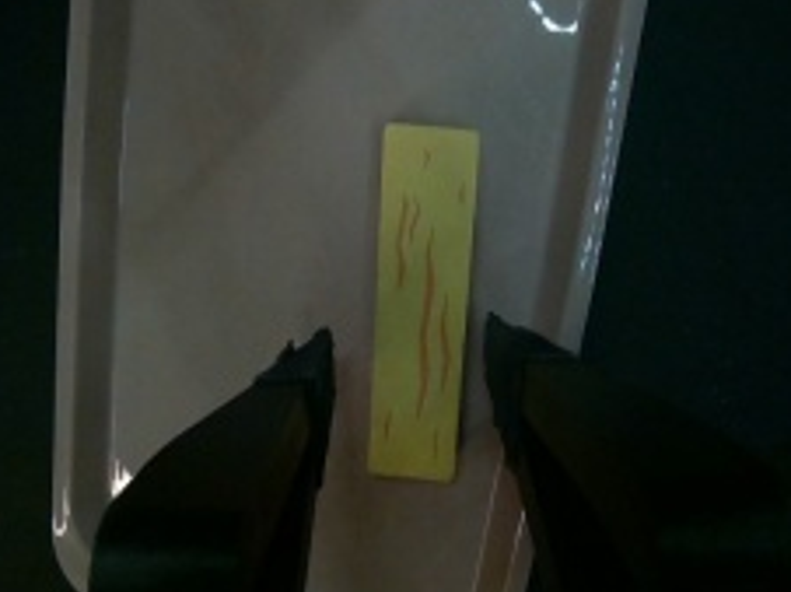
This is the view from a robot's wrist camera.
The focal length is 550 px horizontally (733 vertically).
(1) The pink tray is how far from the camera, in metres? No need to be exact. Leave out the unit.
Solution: 0.16
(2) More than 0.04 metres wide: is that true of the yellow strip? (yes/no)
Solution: no
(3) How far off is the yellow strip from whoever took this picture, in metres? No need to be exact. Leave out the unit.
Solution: 0.15
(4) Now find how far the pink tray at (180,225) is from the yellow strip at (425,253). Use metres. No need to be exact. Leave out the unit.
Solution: 0.07
